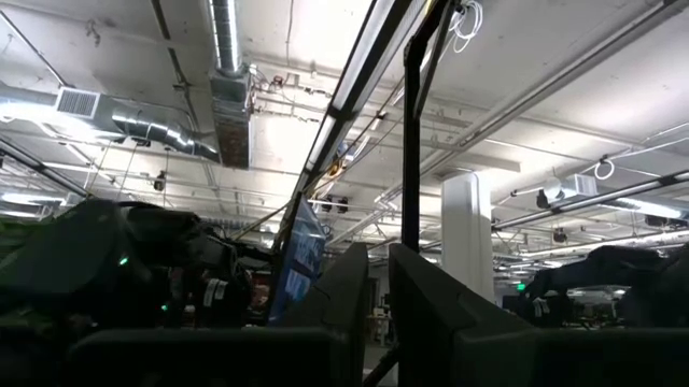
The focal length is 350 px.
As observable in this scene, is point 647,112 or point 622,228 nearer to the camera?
point 647,112

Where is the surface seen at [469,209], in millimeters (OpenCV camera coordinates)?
(1395, 139, 3971)

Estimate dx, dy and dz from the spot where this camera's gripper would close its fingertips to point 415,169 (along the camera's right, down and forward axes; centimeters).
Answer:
(16.6, -9.1, 80.1)

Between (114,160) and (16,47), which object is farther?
(114,160)

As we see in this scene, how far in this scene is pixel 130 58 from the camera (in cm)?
291.0

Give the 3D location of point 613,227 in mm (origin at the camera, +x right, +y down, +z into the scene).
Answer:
(4042, 465, 5250)

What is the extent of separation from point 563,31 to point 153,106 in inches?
143.70

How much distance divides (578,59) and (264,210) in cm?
459.6

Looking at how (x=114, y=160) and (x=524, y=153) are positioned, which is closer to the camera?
(x=524, y=153)

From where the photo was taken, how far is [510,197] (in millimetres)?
4835

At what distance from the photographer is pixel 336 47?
2525 millimetres

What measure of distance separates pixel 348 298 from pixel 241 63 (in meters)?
2.90

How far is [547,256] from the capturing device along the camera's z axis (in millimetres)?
5618

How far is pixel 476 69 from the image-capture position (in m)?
2.67

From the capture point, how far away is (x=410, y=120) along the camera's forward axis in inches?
37.65

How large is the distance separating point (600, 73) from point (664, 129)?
3.737 ft

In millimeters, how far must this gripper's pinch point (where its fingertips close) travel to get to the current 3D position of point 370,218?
5316

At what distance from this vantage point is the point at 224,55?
2466mm

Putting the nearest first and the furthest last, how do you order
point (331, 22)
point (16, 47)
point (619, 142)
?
point (331, 22) → point (16, 47) → point (619, 142)

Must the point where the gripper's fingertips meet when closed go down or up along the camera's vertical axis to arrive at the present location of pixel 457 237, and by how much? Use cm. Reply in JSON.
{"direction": "down", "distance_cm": 44.6}

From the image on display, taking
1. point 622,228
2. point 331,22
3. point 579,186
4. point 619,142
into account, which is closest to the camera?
point 331,22

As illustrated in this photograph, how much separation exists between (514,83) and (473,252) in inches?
73.16

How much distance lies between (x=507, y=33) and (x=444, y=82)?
24.47 inches

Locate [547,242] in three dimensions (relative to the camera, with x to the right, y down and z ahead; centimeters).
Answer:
(325.4, 74.2, 563.8)

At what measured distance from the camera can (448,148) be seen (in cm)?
366.8

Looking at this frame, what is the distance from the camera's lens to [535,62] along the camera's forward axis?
2522mm

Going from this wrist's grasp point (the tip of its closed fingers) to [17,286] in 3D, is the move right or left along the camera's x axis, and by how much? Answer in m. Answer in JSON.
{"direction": "left", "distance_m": 0.208}
